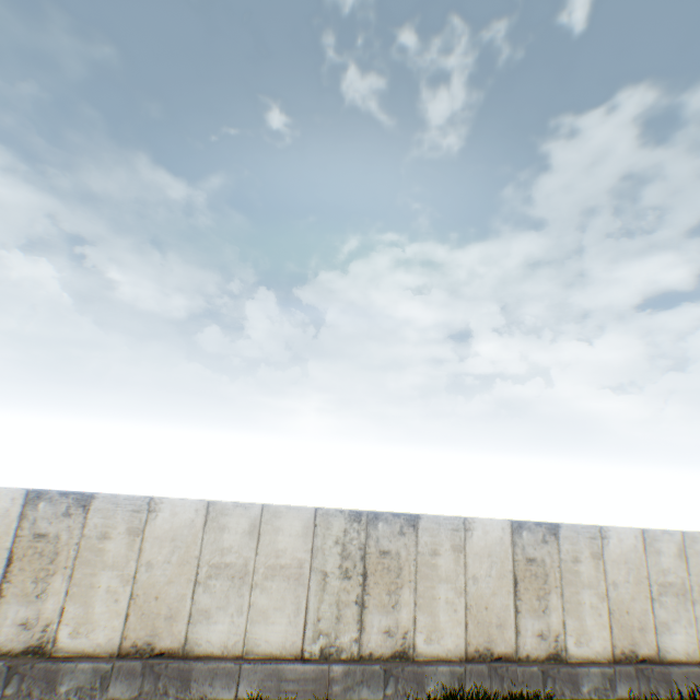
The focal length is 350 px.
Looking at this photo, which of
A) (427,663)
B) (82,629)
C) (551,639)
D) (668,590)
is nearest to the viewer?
(82,629)

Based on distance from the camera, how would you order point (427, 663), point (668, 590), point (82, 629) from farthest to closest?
point (668, 590)
point (427, 663)
point (82, 629)

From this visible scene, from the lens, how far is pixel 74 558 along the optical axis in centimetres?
726

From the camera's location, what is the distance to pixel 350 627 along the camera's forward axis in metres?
7.68

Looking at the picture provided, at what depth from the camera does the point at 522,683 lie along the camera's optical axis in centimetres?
787

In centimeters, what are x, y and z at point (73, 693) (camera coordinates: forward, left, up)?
(670, 528, -658)

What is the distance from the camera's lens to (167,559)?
750cm

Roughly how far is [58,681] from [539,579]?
10.4m

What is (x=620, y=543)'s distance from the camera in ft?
29.7

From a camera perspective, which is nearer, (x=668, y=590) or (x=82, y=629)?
(x=82, y=629)

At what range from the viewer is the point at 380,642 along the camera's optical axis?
7.69 m

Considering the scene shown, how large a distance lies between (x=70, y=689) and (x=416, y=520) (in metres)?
7.56

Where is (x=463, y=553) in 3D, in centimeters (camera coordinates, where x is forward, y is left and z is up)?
(841, -272, -490)

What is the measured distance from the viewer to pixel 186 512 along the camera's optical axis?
7766 millimetres

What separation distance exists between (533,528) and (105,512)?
394 inches

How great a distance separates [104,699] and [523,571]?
9.22 meters

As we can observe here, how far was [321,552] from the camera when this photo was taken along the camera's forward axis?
313 inches

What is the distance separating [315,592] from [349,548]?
113cm

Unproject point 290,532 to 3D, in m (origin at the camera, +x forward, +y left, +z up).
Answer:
(7.97, 1.36, -4.15)

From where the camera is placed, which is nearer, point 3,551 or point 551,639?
point 3,551

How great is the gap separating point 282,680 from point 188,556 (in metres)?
3.19

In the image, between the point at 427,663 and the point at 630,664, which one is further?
the point at 630,664

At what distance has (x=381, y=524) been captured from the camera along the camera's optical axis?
830cm
